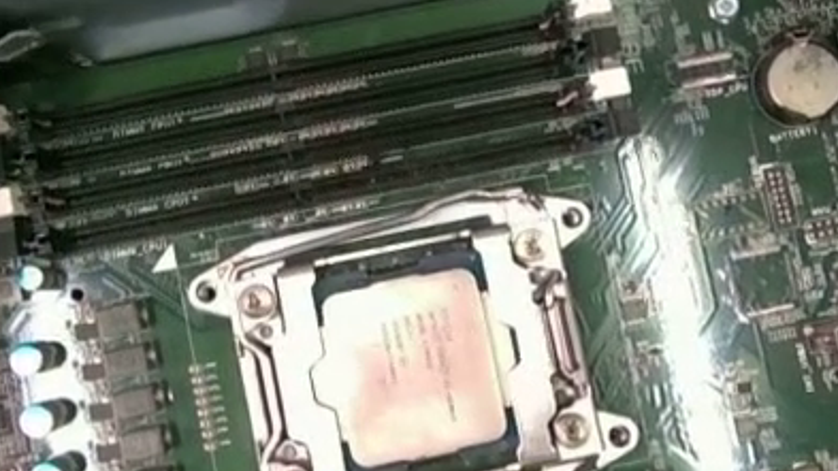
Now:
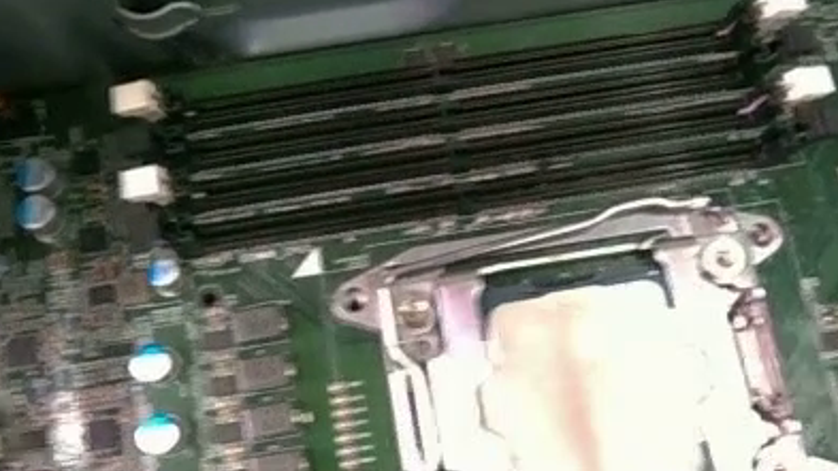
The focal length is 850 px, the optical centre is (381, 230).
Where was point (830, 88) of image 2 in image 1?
[626, 89]
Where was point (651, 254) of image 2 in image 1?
[471, 241]
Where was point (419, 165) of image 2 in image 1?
[261, 164]
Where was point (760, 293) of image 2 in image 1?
[563, 274]
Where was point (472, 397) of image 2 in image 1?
[309, 375]
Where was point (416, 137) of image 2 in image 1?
[259, 137]
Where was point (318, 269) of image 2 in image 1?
[174, 264]
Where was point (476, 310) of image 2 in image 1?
[313, 298]
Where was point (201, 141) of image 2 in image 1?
[59, 150]
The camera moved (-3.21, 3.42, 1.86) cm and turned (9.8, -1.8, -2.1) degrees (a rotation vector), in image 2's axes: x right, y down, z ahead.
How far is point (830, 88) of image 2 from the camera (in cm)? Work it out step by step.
Same point in image 1: (626, 89)
Lens distortion: small
Corrected for the turn = (626, 89) rotated by (-9.8, 1.8, 2.1) degrees = (654, 244)
Shift in x = 654 − 830 = -176 px
Pixels from centre = 654 − 381 = 273 px
Depth = (focal length × move right − pixels from centre × move ahead) / shift = (850 × (-3.21) − 273 × 1.86) / (-176) = (-2728.5 − 507.78) / (-176) = -3236.28 / (-176) = 18.4 cm
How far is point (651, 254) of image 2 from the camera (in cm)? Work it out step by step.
Same point in image 1: (471, 241)
Lens distortion: small
Corrected for the turn = (471, 241) rotated by (-9.8, 1.8, 2.1) degrees = (497, 392)
Shift in x = 497 − 651 = -154 px
Pixels from centre = 497 − 381 = 116 px
Depth = (focal length × move right − pixels from centre × move ahead) / shift = (850 × (-3.21) − 116 × 1.86) / (-154) = (-2728.5 − 215.76) / (-154) = -2944.26 / (-154) = 19.1 cm
